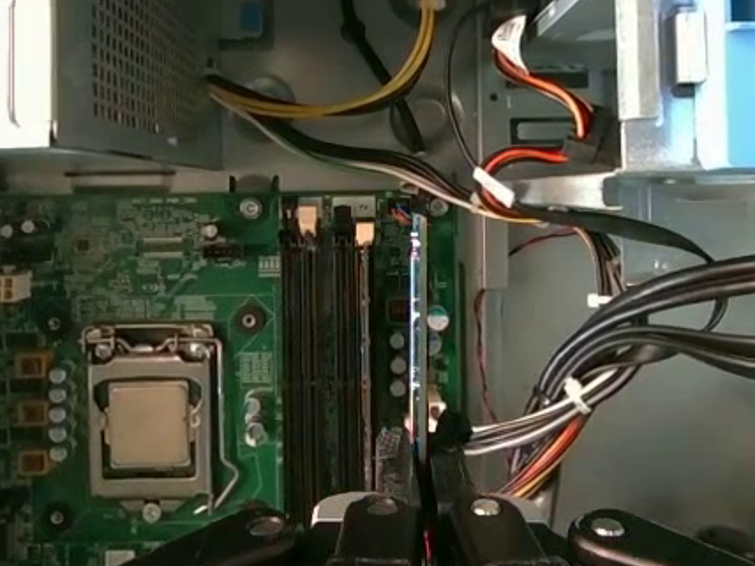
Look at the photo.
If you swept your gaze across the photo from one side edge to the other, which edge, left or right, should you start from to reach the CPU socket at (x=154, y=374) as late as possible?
Right

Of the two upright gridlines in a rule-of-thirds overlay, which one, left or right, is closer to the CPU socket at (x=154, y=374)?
Left

